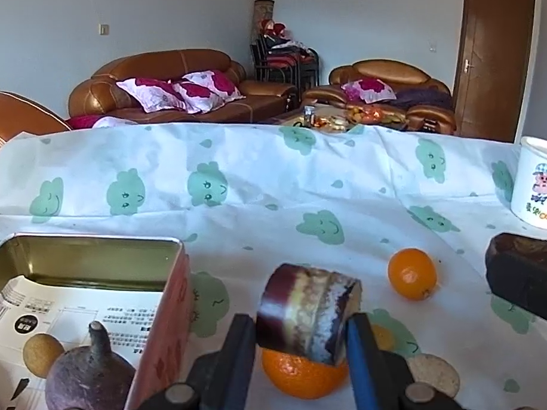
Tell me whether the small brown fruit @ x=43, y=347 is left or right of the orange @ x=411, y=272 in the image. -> Left.
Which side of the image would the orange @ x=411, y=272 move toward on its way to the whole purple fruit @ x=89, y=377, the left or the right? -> Left.
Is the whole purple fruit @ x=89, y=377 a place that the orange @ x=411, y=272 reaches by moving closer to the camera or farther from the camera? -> Closer.
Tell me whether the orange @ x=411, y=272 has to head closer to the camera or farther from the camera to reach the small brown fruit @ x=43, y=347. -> Closer.
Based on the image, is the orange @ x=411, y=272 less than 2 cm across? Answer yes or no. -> No.
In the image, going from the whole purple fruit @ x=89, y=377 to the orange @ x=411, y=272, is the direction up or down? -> Up.
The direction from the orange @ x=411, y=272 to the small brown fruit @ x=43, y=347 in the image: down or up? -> Down.
